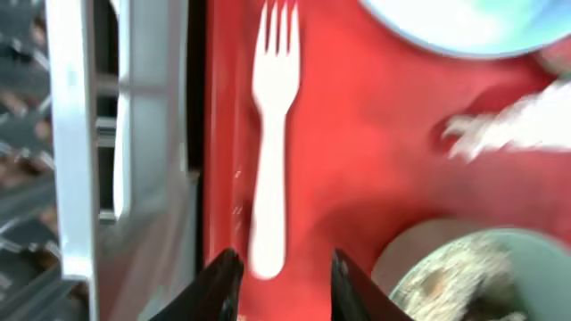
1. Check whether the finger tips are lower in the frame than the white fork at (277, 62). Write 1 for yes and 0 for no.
1
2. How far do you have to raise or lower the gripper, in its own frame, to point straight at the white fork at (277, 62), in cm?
up by 5.0 cm
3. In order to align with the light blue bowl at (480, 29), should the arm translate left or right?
right
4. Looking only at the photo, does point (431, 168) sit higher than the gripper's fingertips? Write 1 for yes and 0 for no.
1
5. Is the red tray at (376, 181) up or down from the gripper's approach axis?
down
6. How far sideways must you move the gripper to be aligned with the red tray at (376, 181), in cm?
right by 5.7 cm
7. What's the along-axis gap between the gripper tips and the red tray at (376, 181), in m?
0.089 m
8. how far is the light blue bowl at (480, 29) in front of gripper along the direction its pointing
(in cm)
11.0 cm
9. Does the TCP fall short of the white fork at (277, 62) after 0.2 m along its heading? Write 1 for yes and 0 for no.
0
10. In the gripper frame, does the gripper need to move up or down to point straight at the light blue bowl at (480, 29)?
up
